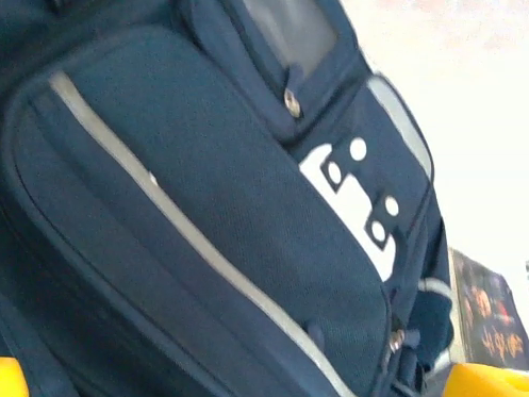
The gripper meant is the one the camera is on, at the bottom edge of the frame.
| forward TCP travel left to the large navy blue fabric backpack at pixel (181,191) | 12.7 cm |
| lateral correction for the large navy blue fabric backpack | left by 2.8 cm |
